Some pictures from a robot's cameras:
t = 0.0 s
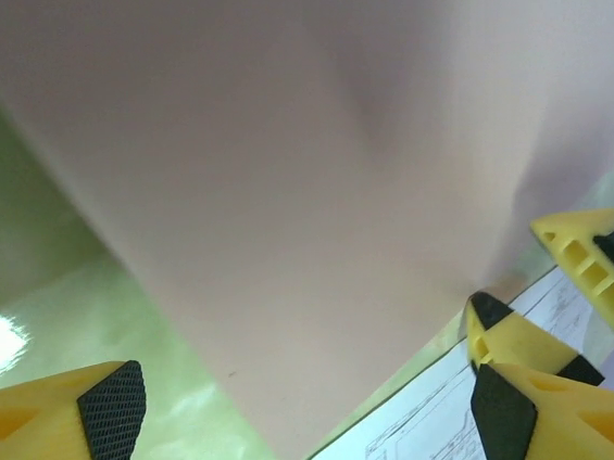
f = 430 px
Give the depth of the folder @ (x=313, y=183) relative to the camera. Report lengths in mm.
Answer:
136
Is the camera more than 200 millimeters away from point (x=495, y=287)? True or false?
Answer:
true
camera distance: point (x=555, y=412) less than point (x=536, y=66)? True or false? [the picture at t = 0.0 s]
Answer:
true
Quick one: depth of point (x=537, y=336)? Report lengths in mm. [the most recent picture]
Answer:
237
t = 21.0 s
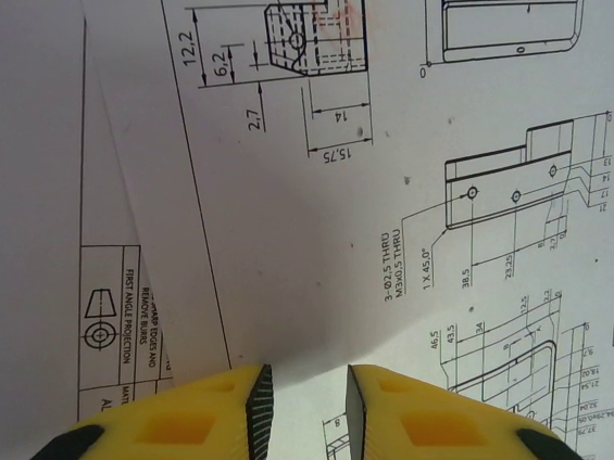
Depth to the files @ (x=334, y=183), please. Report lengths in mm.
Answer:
86
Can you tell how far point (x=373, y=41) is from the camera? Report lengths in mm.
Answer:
83
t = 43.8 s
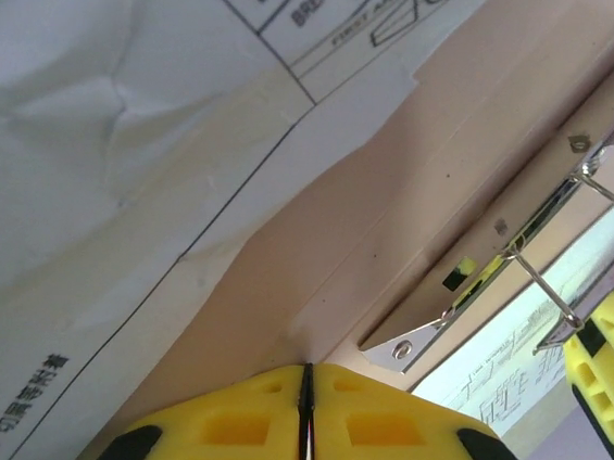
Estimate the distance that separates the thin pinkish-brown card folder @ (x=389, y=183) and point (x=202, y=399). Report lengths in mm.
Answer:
49
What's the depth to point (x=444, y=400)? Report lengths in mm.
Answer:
163
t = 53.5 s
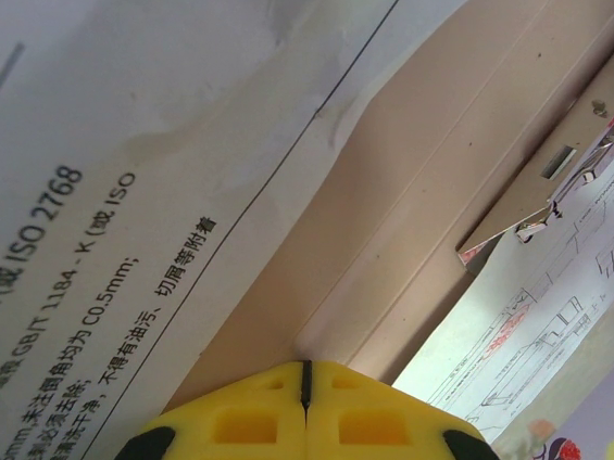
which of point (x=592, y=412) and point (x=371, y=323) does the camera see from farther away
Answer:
point (x=592, y=412)
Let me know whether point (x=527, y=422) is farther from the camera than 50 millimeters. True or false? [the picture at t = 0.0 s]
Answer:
true
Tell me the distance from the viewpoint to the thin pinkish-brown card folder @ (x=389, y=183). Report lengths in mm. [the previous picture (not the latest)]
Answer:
74
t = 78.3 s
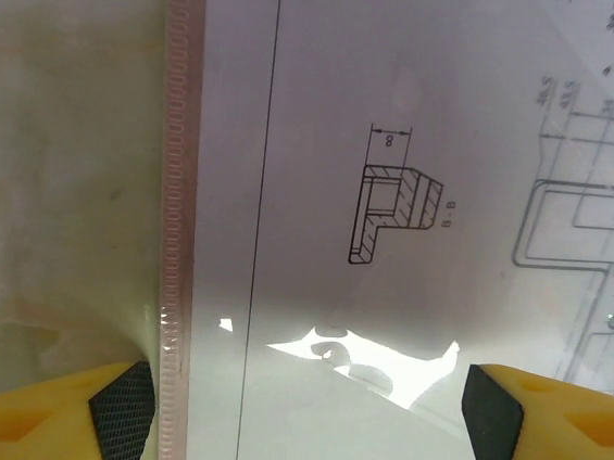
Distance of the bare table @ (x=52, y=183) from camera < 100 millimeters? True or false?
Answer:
true
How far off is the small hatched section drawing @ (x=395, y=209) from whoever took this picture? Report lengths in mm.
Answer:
88
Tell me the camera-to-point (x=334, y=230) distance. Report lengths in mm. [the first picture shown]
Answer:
152
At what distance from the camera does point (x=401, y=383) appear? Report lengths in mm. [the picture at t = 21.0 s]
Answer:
80
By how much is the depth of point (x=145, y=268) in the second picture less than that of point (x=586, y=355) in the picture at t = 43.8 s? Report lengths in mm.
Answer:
113
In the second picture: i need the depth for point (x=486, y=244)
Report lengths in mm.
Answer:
111
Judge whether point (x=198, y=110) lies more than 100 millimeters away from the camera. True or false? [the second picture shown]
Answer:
false
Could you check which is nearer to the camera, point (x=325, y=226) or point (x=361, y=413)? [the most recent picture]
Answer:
point (x=325, y=226)
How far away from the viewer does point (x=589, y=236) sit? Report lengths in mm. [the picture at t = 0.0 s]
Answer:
174
